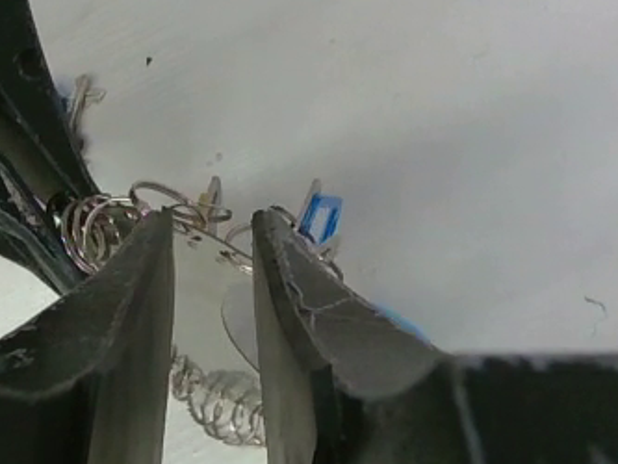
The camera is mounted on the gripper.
Operator: How far must I push the gripper forward so the fingertips line up with the blue tag at (323, 208)?
A) 213 millimeters
B) 106 millimeters
C) 430 millimeters
D) 52 millimeters
Robot: B) 106 millimeters
Operator: Which direction, left or right, aligns the end effector with the blue tag at (323, 208)?
A) right
B) left
Robot: A) right
